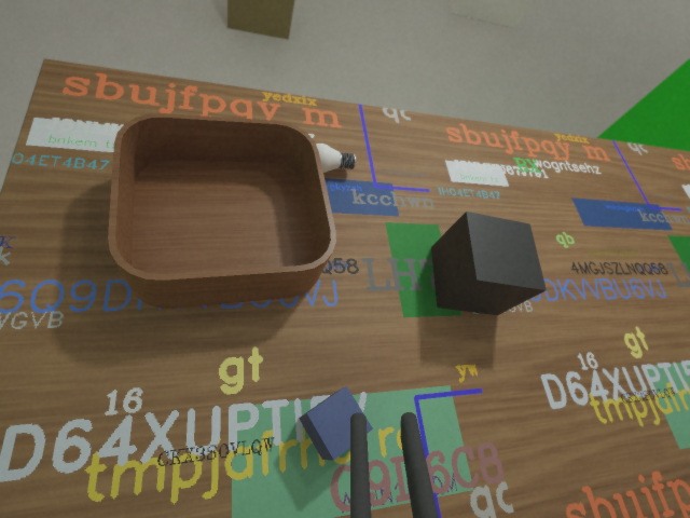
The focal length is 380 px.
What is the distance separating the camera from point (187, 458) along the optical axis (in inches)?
8.36

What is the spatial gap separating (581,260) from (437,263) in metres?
0.167

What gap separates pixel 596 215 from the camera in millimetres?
411

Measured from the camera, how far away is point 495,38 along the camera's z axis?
2351 mm

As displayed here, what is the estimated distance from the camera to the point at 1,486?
0.187 metres

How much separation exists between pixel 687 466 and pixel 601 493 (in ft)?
0.306

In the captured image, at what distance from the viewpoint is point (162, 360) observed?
9.09 inches

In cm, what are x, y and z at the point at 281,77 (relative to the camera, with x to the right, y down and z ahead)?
(-27.7, -79.9, 166.8)

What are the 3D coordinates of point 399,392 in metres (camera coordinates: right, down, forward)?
(0.038, 0.092, 0.263)

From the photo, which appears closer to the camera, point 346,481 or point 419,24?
point 346,481

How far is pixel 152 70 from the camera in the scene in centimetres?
148.3

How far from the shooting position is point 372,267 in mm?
302

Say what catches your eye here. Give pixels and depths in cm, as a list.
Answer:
- cube [332,423]: 21.5 cm
- block [486,264]: 26.3 cm
- tray [218,209]: 28.4 cm
- bulb [334,159]: 31.7 cm

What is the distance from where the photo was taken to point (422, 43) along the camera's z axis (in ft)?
6.877

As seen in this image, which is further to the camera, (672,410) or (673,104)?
(673,104)

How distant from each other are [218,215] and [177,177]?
0.144 feet

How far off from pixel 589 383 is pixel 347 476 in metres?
0.215

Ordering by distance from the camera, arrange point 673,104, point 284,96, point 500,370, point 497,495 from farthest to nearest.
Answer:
point 673,104, point 284,96, point 500,370, point 497,495
